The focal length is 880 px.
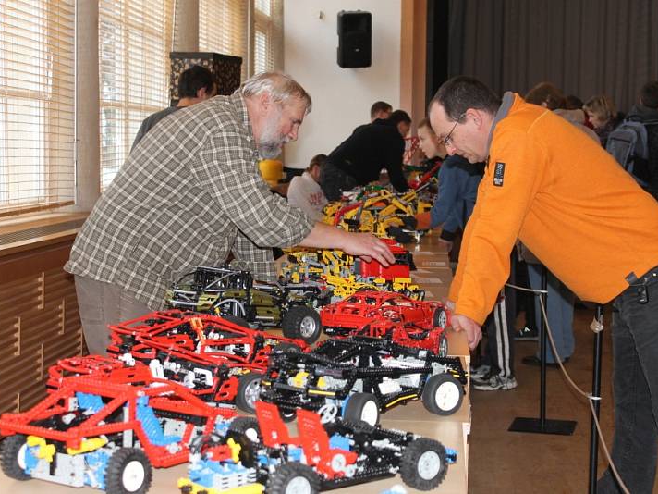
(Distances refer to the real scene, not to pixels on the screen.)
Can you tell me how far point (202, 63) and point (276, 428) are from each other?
5.10 metres

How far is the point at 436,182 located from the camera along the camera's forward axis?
771cm

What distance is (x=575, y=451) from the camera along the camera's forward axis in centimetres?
464

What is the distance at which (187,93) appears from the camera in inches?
218

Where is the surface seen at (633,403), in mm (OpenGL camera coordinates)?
(1040, -535, -3011)

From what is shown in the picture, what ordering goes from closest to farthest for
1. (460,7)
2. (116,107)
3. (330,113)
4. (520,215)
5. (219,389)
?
(219,389), (520,215), (116,107), (330,113), (460,7)

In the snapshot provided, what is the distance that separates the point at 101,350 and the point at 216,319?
901mm

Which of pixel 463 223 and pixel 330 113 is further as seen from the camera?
pixel 330 113

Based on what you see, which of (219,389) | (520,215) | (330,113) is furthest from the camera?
(330,113)

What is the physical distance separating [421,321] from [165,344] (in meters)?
1.04

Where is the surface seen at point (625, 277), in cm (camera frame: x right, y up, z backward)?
(89, -9, -265)

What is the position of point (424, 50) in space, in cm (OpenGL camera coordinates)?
(145, 297, -1332)

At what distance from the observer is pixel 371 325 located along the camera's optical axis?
9.11ft

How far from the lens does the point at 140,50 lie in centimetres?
671

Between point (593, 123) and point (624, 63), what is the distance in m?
7.73

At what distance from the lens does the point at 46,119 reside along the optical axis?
5276 mm

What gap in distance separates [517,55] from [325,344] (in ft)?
43.8

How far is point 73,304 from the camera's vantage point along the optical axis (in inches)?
186

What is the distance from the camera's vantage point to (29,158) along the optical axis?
517cm

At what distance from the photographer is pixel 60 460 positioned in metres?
1.62

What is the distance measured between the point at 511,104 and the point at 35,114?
3389mm

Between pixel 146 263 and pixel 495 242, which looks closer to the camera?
pixel 495 242

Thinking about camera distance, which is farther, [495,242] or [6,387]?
[6,387]
